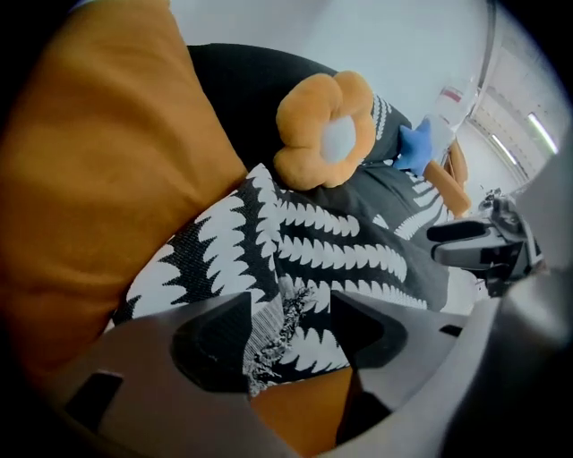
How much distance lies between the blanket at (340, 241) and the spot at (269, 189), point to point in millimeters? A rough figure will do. 137mm
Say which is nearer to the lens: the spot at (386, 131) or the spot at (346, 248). the spot at (346, 248)
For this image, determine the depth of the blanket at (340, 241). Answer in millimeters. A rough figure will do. 211mm
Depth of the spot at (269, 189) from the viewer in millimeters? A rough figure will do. 164mm
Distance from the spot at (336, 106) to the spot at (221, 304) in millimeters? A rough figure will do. 317mm
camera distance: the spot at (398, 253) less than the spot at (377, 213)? yes
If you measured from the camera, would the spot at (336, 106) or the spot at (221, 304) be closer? the spot at (221, 304)
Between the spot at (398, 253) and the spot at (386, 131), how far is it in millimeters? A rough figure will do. 541mm
